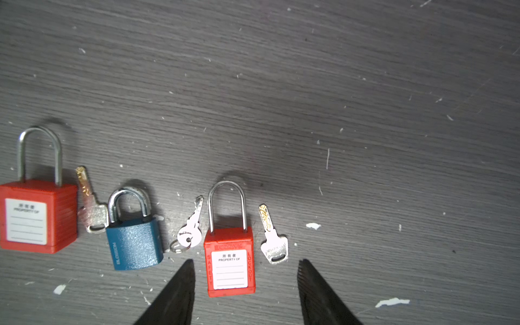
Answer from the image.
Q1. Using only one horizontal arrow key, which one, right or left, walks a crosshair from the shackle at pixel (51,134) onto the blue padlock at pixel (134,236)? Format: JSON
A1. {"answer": "right"}

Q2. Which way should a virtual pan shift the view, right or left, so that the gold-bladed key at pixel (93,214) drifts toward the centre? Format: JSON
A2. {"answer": "left"}

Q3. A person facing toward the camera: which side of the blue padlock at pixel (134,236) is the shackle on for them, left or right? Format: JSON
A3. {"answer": "right"}

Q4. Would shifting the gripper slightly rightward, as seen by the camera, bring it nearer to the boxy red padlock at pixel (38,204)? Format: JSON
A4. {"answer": "no"}

